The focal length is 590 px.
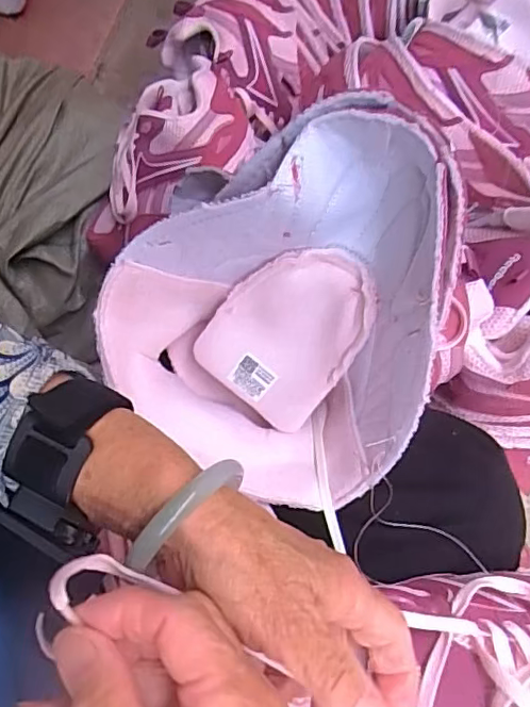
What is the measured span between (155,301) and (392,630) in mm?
212

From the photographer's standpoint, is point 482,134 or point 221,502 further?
point 482,134

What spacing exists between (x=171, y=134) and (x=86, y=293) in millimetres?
277

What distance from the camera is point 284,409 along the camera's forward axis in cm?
37.5

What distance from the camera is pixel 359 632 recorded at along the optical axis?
0.261m

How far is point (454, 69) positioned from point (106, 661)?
522mm

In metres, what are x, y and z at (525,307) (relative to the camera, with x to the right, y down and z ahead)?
(0.187, -0.033, 0.430)

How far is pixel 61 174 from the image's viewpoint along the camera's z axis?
79.3 cm

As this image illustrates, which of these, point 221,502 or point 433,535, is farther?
point 433,535

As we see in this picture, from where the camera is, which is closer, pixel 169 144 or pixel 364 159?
pixel 364 159

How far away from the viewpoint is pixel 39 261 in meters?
0.740

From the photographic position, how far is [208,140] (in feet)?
1.897

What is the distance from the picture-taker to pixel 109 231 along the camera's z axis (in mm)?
683

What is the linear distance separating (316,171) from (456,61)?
0.336m

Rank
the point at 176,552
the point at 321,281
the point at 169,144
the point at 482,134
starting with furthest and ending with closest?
the point at 169,144
the point at 482,134
the point at 321,281
the point at 176,552

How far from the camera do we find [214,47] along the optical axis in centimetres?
64.9

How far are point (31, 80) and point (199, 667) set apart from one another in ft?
2.970

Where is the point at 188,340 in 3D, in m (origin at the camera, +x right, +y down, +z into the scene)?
(-0.051, -0.009, 0.393)

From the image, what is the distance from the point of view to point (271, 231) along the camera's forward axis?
11.39 inches

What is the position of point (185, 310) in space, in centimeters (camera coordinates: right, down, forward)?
(-4.9, -2.6, 36.5)

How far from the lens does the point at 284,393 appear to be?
1.221 feet

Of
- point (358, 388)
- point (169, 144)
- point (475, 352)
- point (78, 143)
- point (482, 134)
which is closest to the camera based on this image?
point (358, 388)

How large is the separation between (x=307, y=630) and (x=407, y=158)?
0.655 feet
